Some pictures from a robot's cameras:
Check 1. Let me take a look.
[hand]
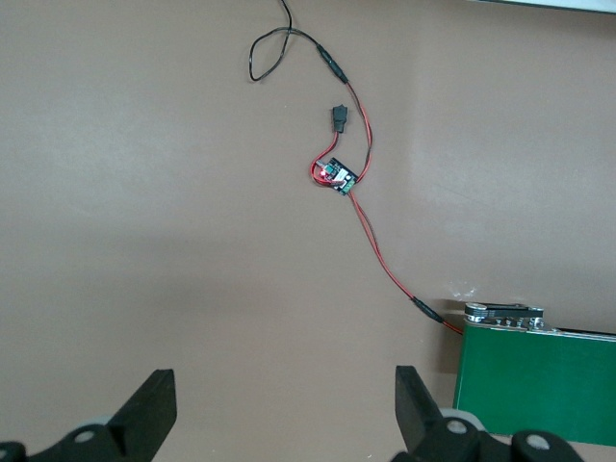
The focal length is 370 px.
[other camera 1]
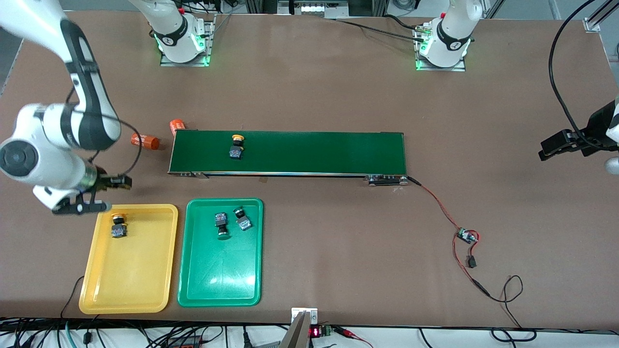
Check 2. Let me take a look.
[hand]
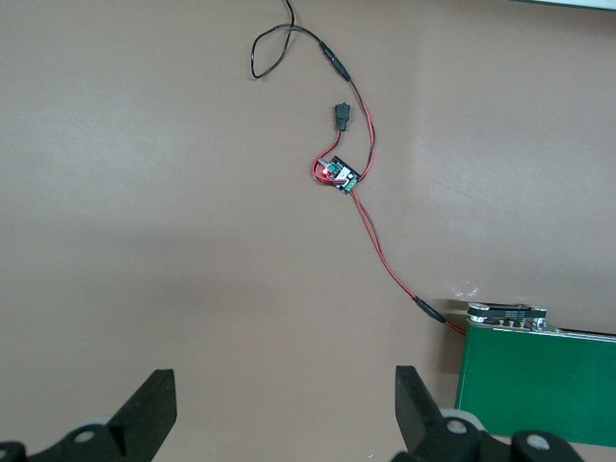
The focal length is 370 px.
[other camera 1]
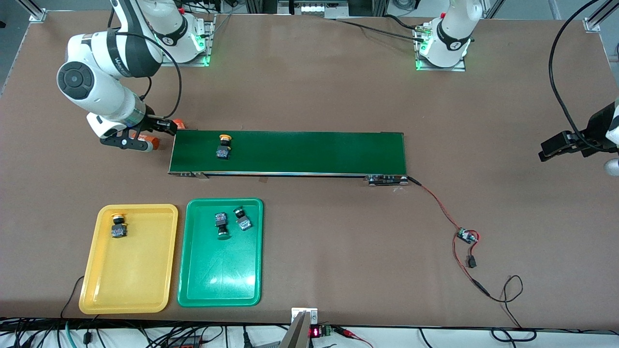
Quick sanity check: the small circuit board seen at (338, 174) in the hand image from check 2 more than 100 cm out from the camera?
No
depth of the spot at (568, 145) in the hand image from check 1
Around 54.9 cm
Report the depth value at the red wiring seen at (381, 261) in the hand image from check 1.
Around 56.9 cm
